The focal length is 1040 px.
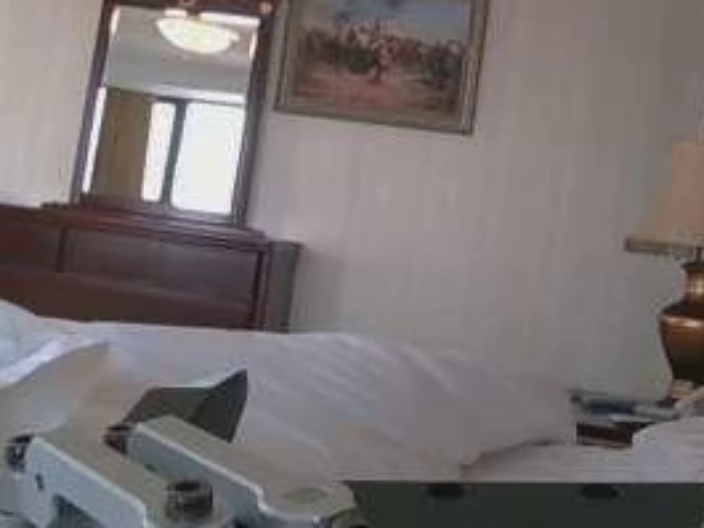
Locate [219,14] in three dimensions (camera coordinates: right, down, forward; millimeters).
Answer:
(-520, -994, 4113)

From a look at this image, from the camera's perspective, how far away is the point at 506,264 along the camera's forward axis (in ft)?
13.16

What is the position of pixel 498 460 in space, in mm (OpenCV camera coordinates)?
(257, 338, 1834)

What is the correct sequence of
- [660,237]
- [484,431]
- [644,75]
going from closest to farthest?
[484,431] → [660,237] → [644,75]

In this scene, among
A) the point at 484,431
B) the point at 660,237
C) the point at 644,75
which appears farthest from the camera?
the point at 644,75

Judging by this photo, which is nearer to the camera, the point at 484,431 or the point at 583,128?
the point at 484,431

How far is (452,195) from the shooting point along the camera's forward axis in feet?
13.24

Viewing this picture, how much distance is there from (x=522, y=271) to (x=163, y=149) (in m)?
1.49

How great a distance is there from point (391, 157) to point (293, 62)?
54.5 cm

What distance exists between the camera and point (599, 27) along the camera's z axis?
3.95 metres

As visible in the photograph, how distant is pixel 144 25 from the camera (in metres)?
4.15

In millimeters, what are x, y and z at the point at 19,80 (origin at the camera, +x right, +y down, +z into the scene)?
(-1324, -745, 4258)

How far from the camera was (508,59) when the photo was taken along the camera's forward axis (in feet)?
13.12

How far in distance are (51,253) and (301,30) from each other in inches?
49.81

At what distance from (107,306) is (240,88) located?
100.4cm

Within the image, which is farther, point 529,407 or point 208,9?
point 208,9

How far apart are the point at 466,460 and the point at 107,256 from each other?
2.33 meters

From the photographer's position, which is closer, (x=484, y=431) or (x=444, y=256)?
(x=484, y=431)

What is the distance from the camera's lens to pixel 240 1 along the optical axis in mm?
4080

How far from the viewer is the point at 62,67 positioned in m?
4.24

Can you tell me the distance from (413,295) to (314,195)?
550 mm

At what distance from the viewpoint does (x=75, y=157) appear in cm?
417.9

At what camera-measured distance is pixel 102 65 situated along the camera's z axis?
4.16 meters
